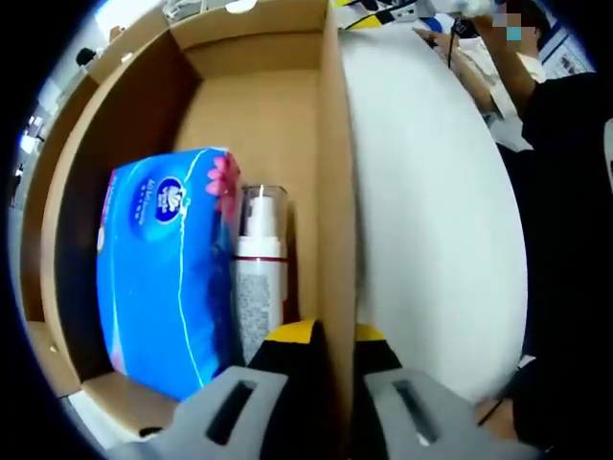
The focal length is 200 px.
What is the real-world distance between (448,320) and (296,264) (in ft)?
0.445

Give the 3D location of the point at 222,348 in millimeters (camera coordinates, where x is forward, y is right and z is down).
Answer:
(75, -45, 56)

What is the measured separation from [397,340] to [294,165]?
0.153 m

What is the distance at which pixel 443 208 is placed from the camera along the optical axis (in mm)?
151

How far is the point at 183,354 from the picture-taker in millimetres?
63

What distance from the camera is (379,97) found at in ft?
0.566

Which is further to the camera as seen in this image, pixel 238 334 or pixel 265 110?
pixel 265 110

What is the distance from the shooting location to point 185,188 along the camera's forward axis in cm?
7.7

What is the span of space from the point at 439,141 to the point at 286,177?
15.9 centimetres

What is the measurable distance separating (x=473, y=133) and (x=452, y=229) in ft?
0.490

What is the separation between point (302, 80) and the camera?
0.167m

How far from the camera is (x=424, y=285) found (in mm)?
136

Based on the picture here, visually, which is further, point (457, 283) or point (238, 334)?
point (457, 283)

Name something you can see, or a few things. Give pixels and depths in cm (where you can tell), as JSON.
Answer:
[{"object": "soft blue tissue pack", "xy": [168, 267], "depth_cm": 6.9}, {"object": "open shoe box", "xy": [336, 191]}, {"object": "spray bottle", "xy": [261, 260], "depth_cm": 10.0}]

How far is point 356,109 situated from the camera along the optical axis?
0.540 ft

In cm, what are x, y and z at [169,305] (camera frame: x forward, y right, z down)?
(6.6, -6.6, 3.3)

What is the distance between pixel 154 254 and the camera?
0.068m
